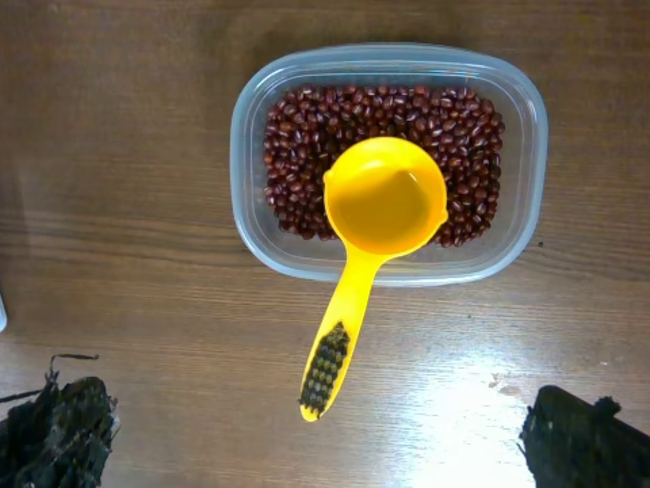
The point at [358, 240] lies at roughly 232 millimetres from the camera.
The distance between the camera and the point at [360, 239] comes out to 233 millimetres.
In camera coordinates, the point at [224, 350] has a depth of 331 millimetres.
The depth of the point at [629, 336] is 317 millimetres.
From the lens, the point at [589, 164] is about 293 millimetres away.
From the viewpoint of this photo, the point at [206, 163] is 302 millimetres away.
